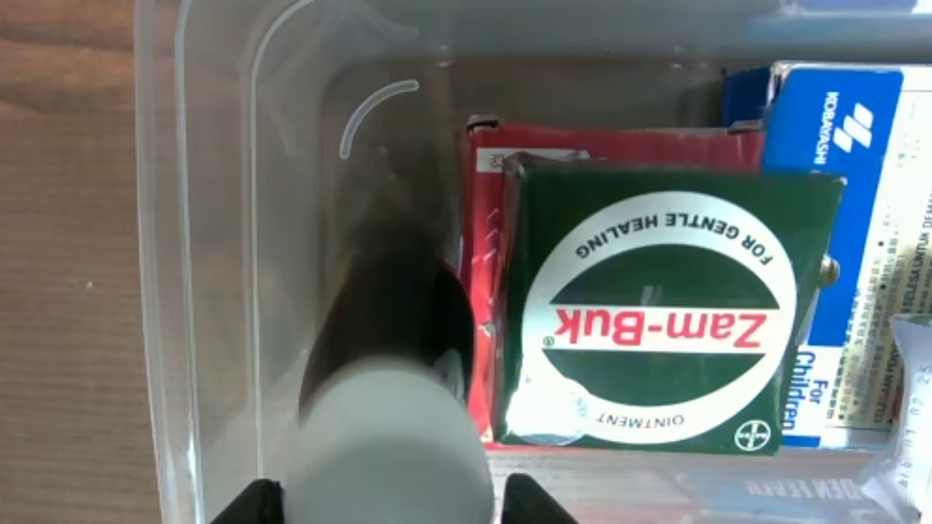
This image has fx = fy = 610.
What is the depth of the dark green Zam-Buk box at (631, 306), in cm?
12.4
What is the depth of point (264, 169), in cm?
18.9
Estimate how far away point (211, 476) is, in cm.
21.2
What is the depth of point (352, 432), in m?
0.082
